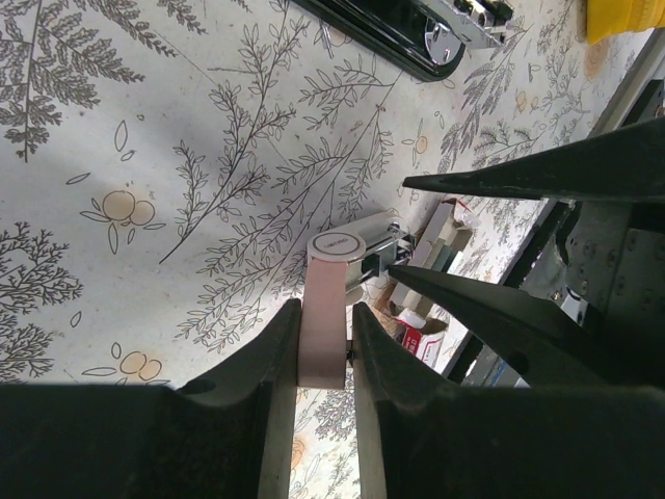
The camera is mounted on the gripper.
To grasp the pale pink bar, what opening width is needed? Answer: 15 mm.
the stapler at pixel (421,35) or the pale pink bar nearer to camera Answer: The pale pink bar.
